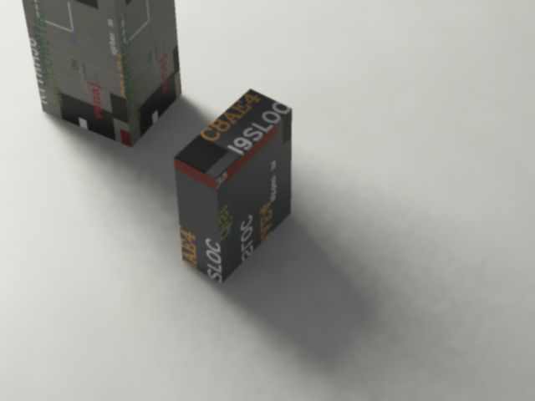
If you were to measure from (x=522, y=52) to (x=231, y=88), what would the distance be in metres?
0.208

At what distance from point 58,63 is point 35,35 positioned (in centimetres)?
2.3

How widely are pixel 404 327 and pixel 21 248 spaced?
0.236 metres

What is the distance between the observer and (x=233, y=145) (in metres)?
0.685

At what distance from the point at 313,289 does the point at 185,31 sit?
25.6 centimetres

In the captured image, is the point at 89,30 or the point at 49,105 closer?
the point at 89,30

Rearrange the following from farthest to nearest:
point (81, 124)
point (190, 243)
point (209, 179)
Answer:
point (81, 124) → point (190, 243) → point (209, 179)

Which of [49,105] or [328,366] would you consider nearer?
[328,366]

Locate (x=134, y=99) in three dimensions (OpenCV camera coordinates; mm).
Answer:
(-85, -64, 790)

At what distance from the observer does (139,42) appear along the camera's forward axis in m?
0.769

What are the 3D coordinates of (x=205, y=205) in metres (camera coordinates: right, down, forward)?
(-0.035, 0.003, 0.690)

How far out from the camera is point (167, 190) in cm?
78.6

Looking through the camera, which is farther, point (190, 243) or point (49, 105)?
point (49, 105)

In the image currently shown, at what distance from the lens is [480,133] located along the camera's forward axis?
0.820 m

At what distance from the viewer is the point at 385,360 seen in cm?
69.3

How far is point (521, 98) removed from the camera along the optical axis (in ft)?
2.764

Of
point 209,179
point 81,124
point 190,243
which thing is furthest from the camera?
point 81,124

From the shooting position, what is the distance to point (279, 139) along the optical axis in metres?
0.711

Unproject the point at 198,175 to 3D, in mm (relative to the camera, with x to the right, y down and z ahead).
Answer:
(-38, -13, 676)

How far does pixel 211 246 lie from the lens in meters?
0.713

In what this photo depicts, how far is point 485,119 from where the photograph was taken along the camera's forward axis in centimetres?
82.9

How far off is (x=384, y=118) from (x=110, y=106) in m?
0.183

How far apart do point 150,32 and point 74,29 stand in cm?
4.8
